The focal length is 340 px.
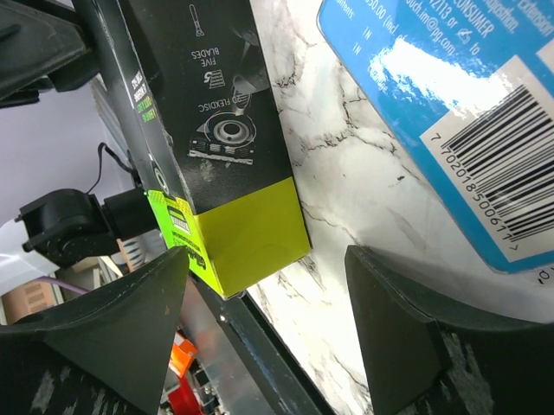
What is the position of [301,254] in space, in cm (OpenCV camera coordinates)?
(1.2, 2.4, 18.1)

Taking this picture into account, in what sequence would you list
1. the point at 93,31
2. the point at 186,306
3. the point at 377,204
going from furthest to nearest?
the point at 186,306
the point at 93,31
the point at 377,204

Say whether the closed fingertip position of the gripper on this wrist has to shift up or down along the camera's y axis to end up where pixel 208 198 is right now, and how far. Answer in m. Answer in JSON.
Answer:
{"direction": "up", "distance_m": 0.024}

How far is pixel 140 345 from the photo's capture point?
0.097m

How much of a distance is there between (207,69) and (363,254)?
0.100m

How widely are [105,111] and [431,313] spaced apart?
638 mm

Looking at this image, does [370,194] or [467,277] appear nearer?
[467,277]

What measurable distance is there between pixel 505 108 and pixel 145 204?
44.1cm

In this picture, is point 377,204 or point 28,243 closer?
point 377,204

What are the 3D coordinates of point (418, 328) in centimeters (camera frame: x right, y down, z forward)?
(3.0, 2.5, 7.2)

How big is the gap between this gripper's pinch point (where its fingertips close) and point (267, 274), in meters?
0.027

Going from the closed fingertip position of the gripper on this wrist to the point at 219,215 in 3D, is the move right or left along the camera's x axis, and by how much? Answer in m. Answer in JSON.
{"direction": "left", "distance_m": 0.021}

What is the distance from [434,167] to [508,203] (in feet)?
0.056

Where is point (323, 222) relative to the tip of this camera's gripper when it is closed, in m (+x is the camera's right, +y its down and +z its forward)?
(0.027, -0.013, 0.017)

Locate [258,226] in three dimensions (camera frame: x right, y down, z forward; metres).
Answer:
(-0.010, 0.008, 0.165)

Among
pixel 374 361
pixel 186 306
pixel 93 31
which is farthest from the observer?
pixel 186 306

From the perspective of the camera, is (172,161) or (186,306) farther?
(186,306)

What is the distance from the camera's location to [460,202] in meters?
0.076

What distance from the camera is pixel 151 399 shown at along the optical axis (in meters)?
0.106

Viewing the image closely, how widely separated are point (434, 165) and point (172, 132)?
10.3 centimetres

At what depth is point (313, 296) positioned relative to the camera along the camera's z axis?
0.203m

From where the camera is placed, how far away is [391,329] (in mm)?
89

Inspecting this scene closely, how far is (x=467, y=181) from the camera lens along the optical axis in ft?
0.241

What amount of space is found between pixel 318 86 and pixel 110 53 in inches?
4.16

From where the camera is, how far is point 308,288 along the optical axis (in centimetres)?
20.5

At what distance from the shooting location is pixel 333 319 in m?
0.194

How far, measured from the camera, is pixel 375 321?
10.4 centimetres
